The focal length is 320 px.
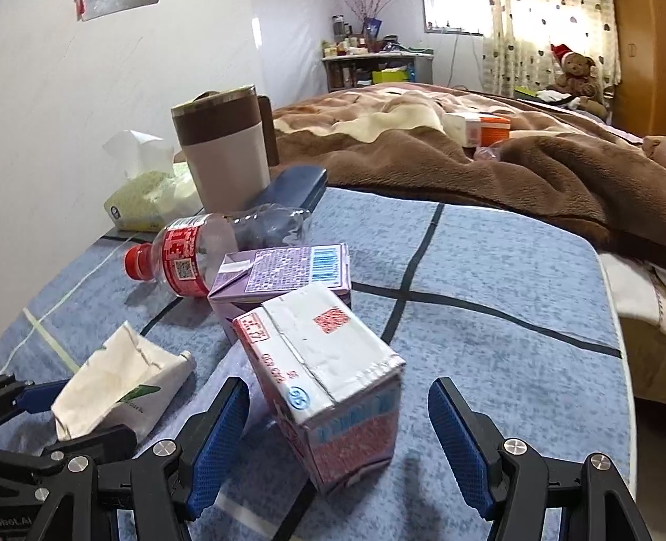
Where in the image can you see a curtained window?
(541,15)

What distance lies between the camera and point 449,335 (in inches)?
6.73

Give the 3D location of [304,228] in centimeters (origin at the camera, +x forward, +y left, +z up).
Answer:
(20.3, 1.8, 2.7)

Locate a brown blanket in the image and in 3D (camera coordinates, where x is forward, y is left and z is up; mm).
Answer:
[525,171], at (431, -306, 166)

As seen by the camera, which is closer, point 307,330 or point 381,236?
point 307,330

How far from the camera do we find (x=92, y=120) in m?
0.881

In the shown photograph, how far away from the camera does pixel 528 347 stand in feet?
0.506

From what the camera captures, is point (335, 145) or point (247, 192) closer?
point (247, 192)

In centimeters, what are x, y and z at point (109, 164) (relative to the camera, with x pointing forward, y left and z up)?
(101.9, 89.8, 45.8)

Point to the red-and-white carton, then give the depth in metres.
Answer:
[328, 374], 0.083 metres

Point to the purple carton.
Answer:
[286,275]

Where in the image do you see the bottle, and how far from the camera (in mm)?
(208, 249), 198 mm

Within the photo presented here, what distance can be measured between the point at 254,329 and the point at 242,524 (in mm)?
90

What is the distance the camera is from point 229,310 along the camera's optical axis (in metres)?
0.154

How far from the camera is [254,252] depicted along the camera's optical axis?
17.1cm

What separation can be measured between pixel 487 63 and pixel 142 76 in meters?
2.149

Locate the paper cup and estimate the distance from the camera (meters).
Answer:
(119,380), 0.139 meters

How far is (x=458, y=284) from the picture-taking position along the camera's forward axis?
20.2cm

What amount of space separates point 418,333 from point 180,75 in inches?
61.46

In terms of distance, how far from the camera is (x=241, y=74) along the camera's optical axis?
4.799 feet

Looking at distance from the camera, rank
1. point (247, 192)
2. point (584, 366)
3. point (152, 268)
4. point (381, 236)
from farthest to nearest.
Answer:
1. point (247, 192)
2. point (381, 236)
3. point (152, 268)
4. point (584, 366)

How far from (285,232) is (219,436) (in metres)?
0.137

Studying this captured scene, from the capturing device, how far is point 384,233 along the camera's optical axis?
26.3 cm
